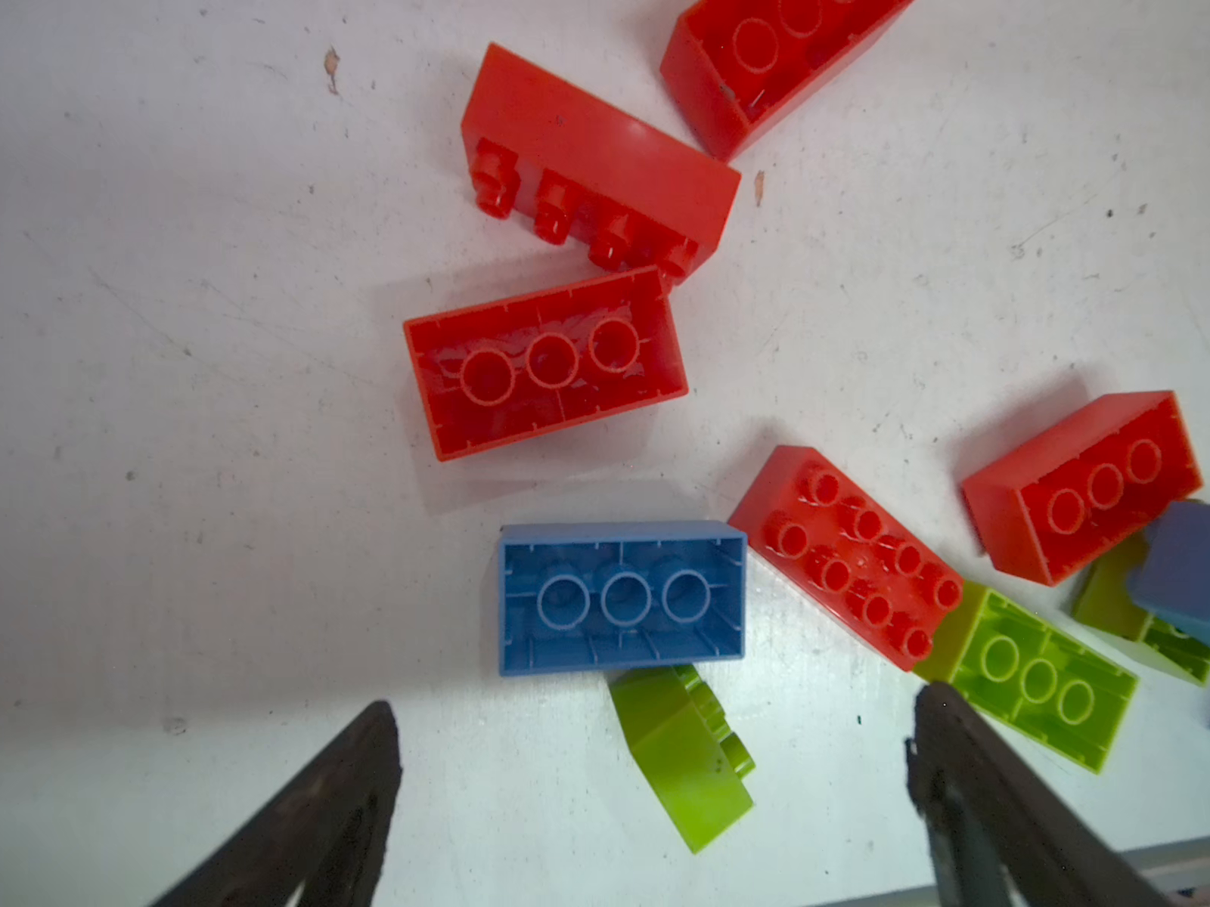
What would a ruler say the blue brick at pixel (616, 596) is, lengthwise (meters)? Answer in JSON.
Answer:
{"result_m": 0.063}
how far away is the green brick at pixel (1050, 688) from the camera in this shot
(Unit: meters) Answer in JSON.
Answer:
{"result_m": 0.155}
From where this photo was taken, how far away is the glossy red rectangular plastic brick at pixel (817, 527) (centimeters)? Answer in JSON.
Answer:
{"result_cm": 14.3}
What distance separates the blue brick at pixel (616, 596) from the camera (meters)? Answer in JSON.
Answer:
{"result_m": 0.133}
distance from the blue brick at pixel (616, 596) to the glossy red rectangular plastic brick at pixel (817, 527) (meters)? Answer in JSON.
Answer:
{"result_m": 0.059}
